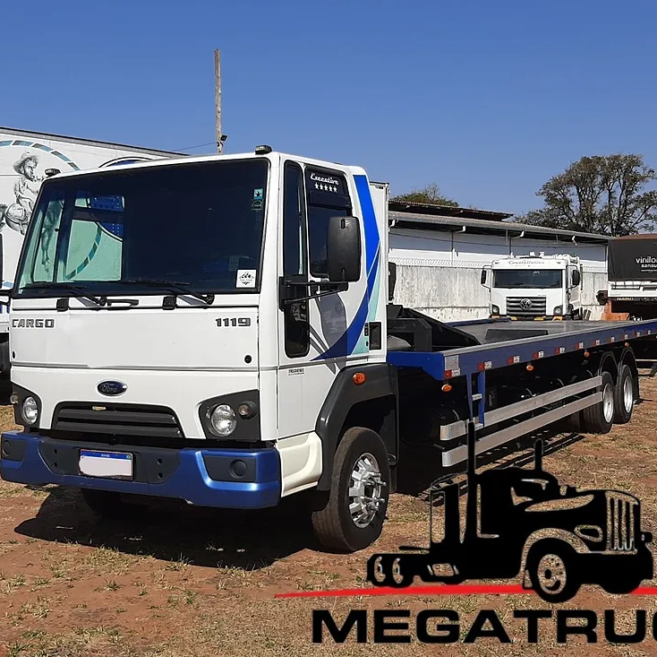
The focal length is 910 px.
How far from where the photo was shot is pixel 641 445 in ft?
33.0

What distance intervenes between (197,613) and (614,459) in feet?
18.5

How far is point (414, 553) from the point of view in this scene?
5.96 meters

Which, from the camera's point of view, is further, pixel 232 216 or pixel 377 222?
pixel 377 222

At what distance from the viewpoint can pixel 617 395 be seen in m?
11.4

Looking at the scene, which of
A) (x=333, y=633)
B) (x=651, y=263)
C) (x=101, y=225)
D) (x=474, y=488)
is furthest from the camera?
(x=651, y=263)

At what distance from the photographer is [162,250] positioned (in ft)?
17.6

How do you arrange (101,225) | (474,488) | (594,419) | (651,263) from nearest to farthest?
(101,225) → (474,488) → (594,419) → (651,263)

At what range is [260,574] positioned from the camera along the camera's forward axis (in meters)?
5.63

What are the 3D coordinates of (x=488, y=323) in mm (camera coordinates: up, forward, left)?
(71, 11723, -2066)

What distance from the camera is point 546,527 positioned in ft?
20.8

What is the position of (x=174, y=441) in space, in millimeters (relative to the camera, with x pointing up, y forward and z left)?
(-645, 5199, 880)

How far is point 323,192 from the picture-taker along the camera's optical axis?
5.61 m

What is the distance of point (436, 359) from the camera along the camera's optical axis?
6315 millimetres

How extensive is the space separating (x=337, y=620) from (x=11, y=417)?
8467 millimetres

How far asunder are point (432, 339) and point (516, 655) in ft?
11.8

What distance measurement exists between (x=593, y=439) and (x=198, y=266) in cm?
665

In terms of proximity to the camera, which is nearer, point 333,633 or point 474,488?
point 333,633

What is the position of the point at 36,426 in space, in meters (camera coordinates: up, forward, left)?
(-0.61, 5.65, 1.82)

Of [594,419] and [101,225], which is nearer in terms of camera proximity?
[101,225]

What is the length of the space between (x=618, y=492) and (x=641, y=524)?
577 mm

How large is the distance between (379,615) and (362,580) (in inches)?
22.8

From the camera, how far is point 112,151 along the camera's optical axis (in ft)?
45.0
